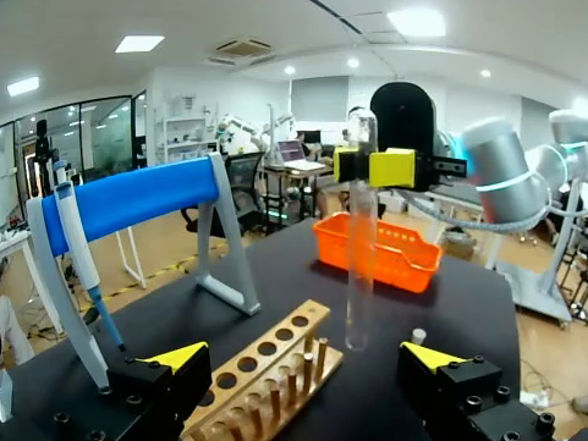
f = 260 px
Seen from the camera, the spot at pixel x=215, y=246 lies at a depth of 2.48 meters.
Seen from the camera, the spot at pixel x=169, y=367 lies at a depth of 0.07 meters.
Looking at the spot at pixel x=466, y=243 and the spot at pixel x=432, y=49, the camera sits closer to the spot at pixel x=466, y=243.
Of the spot at pixel x=132, y=104 and the spot at pixel x=242, y=47, the shallower in depth is the spot at pixel x=242, y=47.
The spot at pixel x=188, y=77 is at a depth of 4.12 meters.
The Euclidean distance from the spot at pixel x=215, y=246 to the spot at pixel x=242, y=47 measures 3.24 meters.
